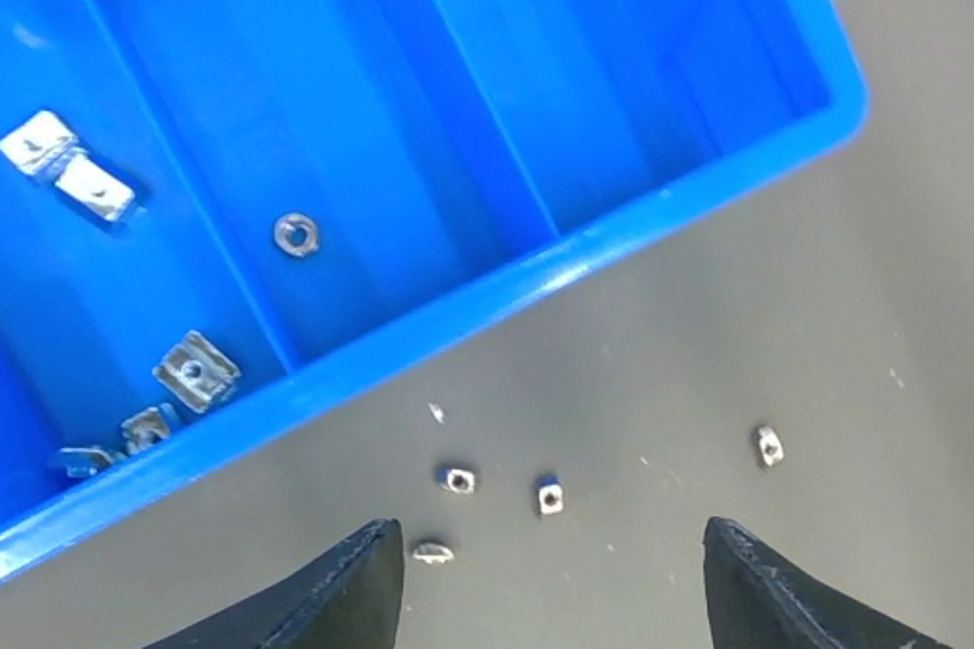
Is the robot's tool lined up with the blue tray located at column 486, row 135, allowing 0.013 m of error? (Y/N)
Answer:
N
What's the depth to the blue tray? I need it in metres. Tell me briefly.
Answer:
Maybe 0.227 m.
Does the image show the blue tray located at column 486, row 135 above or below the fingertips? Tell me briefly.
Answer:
The blue tray located at column 486, row 135 appears above the fingertips in the image.
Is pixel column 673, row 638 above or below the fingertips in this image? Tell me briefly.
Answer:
In the image, pixel column 673, row 638 is below the fingertips.
